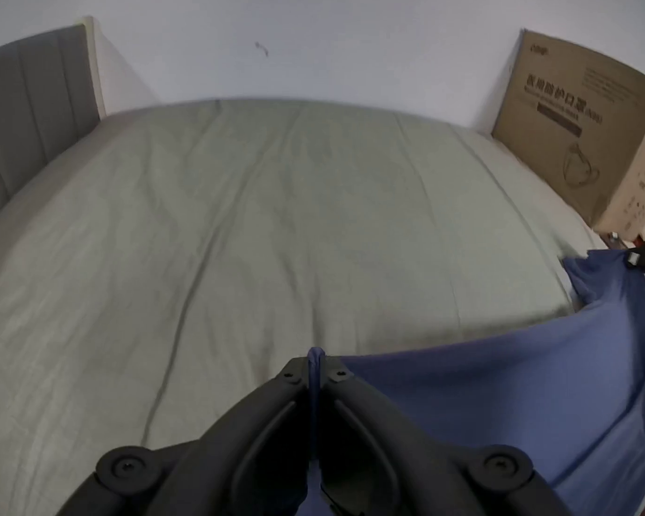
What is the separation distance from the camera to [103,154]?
42.3 cm

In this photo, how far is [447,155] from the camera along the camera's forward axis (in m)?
0.57

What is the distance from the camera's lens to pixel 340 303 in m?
0.25

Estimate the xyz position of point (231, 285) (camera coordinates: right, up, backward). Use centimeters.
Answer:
(-8.8, -2.7, -24.5)

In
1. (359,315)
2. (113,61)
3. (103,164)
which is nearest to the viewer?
(359,315)

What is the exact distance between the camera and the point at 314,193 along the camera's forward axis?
1.211 ft

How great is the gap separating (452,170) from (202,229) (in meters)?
0.50

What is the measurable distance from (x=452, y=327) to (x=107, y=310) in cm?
34.1

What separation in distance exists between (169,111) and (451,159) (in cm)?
78.2

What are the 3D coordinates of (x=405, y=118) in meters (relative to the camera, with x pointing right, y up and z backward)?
(0.274, 0.453, -0.762)

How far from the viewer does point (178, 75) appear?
0.64 m

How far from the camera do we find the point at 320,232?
1.028 feet

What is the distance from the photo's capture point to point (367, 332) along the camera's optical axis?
0.752 feet

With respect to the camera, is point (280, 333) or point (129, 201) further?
point (129, 201)

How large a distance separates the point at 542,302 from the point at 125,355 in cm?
47.8

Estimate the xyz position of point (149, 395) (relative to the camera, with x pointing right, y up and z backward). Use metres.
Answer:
(-0.133, -0.108, -0.160)

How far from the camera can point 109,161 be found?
39.7 cm

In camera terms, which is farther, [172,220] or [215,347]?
[172,220]

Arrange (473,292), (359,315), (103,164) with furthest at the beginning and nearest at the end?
(103,164) → (473,292) → (359,315)

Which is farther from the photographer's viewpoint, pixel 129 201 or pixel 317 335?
pixel 129 201

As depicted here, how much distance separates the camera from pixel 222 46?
23.80 inches

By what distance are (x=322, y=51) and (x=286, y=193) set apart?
62.9 cm

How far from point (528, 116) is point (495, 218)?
696mm
